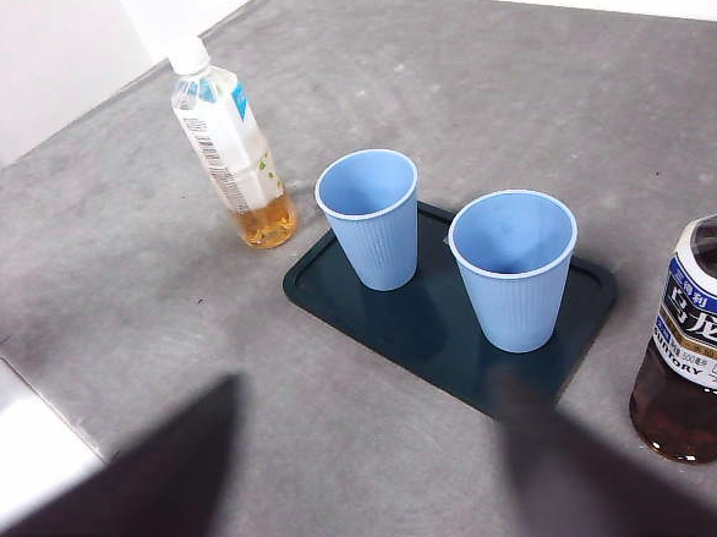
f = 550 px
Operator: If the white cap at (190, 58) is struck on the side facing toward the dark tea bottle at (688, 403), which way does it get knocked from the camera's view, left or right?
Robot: Left.
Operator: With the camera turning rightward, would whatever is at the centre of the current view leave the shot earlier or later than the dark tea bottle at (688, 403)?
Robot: Earlier.
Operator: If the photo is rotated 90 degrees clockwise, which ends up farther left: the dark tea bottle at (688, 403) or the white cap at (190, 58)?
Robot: The dark tea bottle.
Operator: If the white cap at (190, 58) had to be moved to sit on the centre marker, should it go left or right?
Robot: Right.
